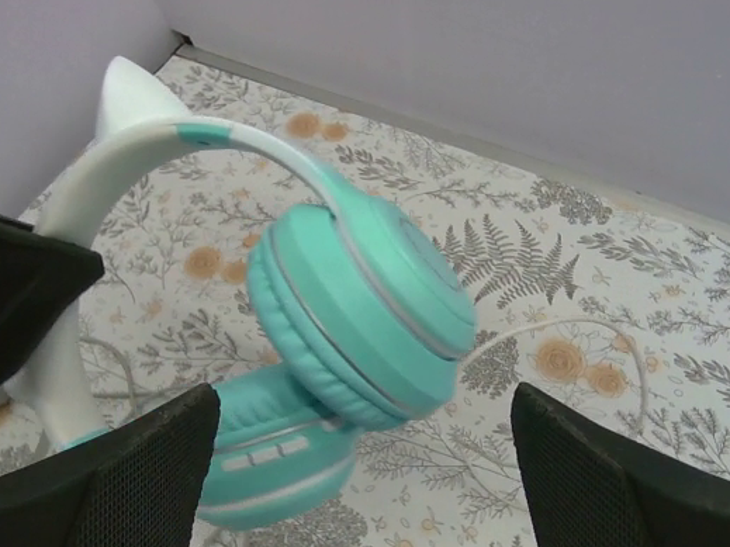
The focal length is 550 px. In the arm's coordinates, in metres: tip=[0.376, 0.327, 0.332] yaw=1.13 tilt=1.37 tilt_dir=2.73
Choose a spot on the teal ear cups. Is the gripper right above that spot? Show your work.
Teal ear cups: pixel (353, 319)
Spot straight below the gripper: (423, 543)
Offset right in the picture: about -0.005 m
Offset up in the picture: about 0.030 m
Picture right, in the arm's axes = (cos(yaw), sin(yaw)) = (cos(1.13), sin(1.13)) = (0.427, 0.904)
Picture up, in the arm's axes = (-sin(yaw), cos(yaw)) = (-0.904, 0.427)
Move = offset right * picture right + offset up * picture up = -0.005 * (0.427, 0.904) + 0.030 * (-0.904, 0.427) = (-0.029, 0.008) m
New position = tip + move = (0.376, 0.327) + (-0.029, 0.008) = (0.347, 0.335) m
Length of the move = sqrt((-0.029)^2 + 0.008^2) = 0.030 m
Lined up (within 0.02 m)? 0.030 >= 0.02, so no
